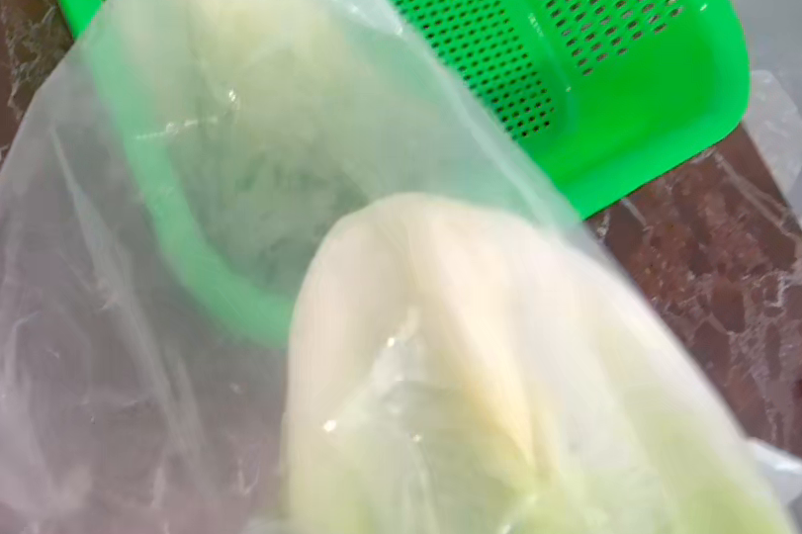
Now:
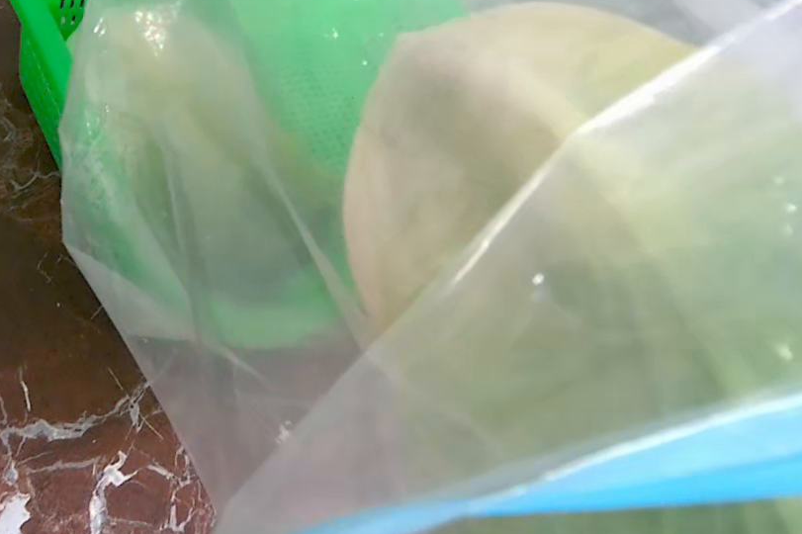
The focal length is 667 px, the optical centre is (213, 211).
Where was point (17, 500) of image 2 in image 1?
[79, 470]
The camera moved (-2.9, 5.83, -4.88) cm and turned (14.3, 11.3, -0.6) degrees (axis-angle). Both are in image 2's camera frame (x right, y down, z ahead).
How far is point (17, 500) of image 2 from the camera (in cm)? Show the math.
Match in image 1: (79, 470)
Lens distortion: small, but non-square pixels can throw off triangulation
Depth by eye ≈ 29.9 cm
